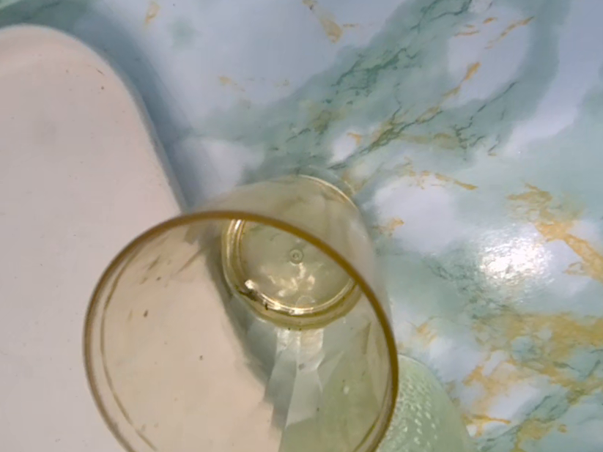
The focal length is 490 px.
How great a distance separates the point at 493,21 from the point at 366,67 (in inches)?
1.72

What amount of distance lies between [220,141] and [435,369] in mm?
118

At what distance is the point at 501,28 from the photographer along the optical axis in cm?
15.5

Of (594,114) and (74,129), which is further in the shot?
(74,129)

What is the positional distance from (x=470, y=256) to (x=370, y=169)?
0.05 meters

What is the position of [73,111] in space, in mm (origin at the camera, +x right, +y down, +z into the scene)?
(-79, -38, 185)

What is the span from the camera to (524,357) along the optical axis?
186 mm

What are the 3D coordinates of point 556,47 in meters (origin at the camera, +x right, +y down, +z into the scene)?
(0.085, -0.055, 0.153)

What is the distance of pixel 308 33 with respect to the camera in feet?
0.55

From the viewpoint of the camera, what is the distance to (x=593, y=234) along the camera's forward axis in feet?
0.55

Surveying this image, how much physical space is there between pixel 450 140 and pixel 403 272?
5.0cm

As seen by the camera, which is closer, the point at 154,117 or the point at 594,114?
the point at 594,114

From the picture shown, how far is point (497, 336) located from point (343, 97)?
10.4 centimetres

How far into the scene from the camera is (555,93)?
0.515 ft

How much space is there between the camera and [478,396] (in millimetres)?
194

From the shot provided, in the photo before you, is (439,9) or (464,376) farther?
(464,376)

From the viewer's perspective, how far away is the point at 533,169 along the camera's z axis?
165 mm

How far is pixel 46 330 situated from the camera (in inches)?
8.48

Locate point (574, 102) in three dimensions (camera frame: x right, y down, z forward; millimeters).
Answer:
(93, -39, 156)

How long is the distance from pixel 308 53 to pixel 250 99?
0.03m

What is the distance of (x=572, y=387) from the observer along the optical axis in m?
0.19
